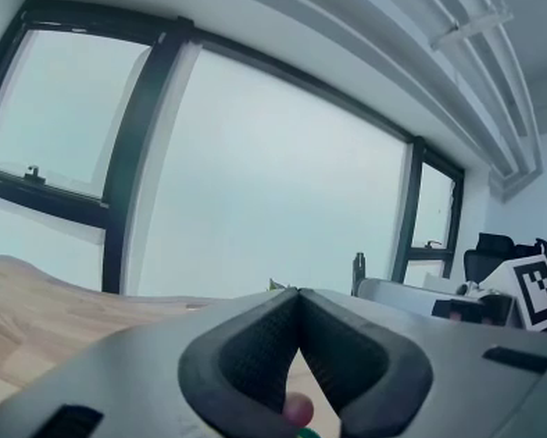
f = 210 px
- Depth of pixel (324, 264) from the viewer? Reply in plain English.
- About 46.6 in.
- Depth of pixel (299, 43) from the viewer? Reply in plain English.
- About 28.5 in.
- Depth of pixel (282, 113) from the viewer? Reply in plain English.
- About 38.7 in.
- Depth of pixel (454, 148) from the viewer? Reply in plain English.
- About 48.8 in.
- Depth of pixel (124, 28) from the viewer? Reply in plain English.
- About 23.6 in.
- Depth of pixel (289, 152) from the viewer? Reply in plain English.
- About 40.3 in.
